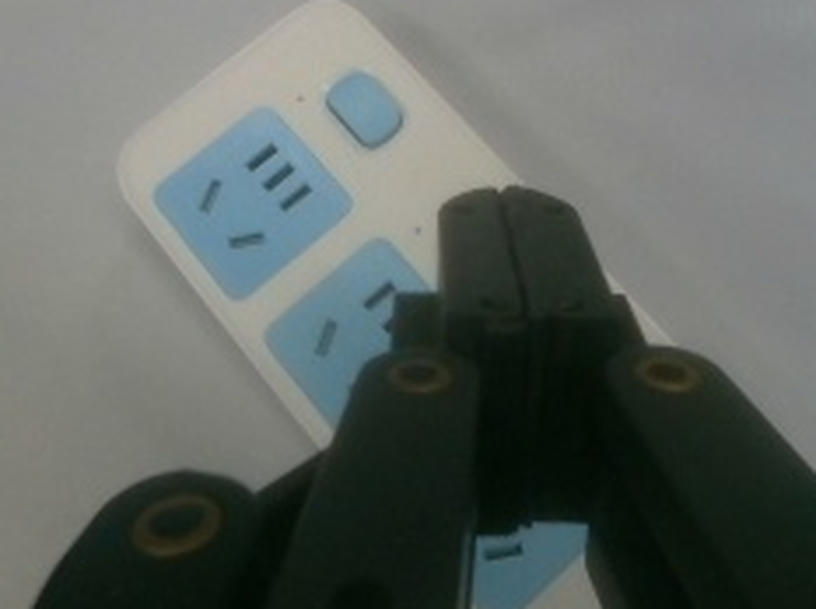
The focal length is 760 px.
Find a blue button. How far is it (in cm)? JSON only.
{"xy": [358, 99], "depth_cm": 17.5}
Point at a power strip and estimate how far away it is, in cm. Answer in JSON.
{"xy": [292, 173], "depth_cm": 17.3}
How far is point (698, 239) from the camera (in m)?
0.20
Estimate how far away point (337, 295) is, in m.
0.16
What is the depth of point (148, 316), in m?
0.20
